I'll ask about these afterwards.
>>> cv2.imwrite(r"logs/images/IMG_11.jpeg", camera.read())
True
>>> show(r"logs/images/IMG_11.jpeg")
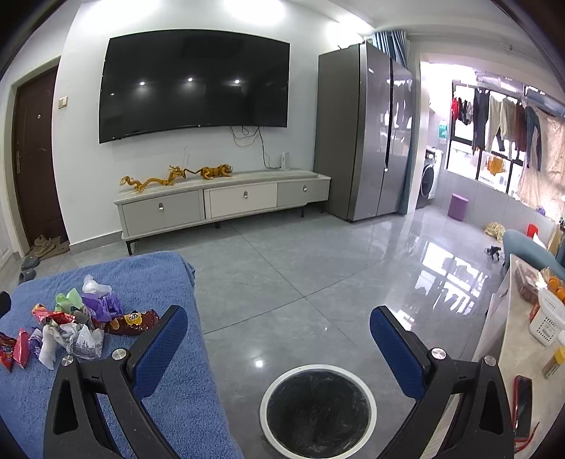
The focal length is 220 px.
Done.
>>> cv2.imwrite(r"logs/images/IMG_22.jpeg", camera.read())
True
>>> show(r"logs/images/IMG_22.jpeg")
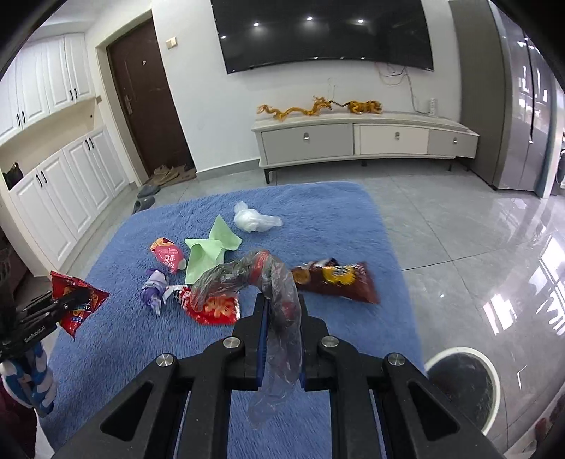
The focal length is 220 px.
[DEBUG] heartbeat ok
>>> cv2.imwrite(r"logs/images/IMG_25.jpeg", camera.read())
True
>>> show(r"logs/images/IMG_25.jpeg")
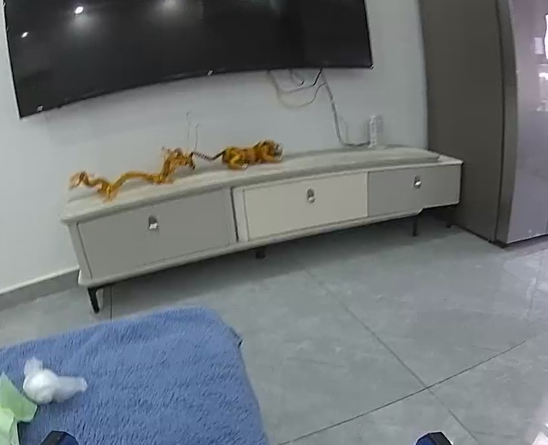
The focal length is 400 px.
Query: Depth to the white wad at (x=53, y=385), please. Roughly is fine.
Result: Roughly 1 foot.
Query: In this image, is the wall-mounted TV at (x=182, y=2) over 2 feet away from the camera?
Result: Yes.
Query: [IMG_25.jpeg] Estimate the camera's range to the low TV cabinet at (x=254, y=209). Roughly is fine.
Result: Roughly 5 feet.
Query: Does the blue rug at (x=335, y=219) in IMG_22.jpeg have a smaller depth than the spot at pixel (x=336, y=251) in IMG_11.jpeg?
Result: Yes.
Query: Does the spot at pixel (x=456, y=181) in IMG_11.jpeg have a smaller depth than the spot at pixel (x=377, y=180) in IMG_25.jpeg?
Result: No.
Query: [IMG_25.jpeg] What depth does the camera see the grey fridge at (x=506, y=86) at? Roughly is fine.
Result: Roughly 5 feet.
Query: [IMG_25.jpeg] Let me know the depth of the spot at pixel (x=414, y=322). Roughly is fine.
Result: Roughly 4 feet.
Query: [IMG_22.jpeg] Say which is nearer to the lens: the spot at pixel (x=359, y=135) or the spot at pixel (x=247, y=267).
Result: The spot at pixel (x=247, y=267).
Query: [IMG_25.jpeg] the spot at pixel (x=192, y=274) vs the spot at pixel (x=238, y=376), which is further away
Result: The spot at pixel (x=192, y=274).
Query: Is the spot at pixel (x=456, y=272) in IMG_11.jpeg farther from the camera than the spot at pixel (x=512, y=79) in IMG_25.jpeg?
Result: No.
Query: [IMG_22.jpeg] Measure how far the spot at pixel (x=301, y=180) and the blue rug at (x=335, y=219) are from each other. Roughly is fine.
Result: Roughly 4 feet.
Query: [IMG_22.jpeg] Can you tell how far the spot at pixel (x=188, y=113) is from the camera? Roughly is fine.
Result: Roughly 4 feet.
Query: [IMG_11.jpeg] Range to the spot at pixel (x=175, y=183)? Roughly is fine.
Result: Roughly 5 feet.
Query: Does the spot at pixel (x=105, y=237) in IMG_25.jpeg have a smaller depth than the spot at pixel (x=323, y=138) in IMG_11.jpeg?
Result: Yes.
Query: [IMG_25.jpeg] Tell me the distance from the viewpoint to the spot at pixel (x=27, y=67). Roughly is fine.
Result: Roughly 4 feet.
